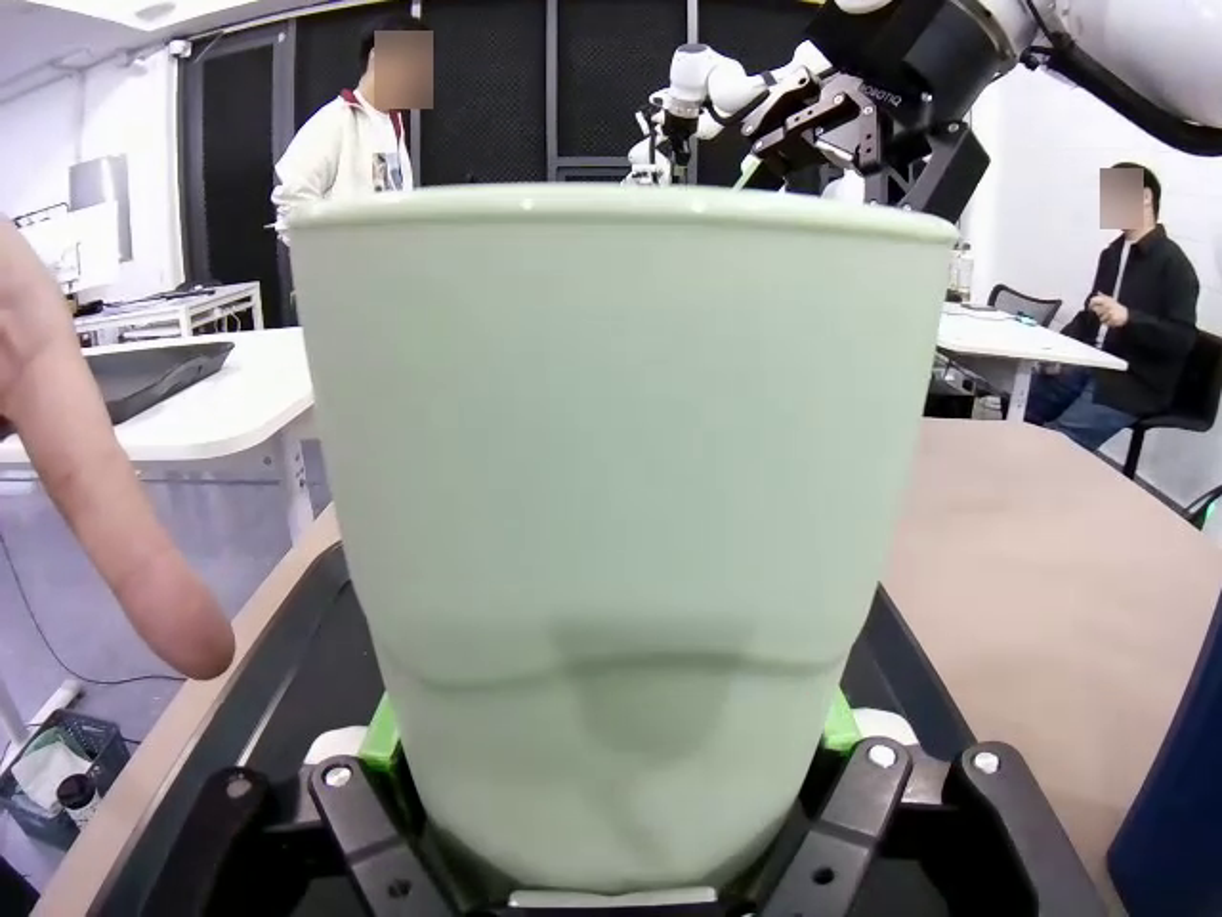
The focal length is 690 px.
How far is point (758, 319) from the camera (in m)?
0.061
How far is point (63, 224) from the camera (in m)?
2.633
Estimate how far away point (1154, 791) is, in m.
0.136
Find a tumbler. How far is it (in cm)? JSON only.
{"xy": [611, 478], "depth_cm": 6.7}
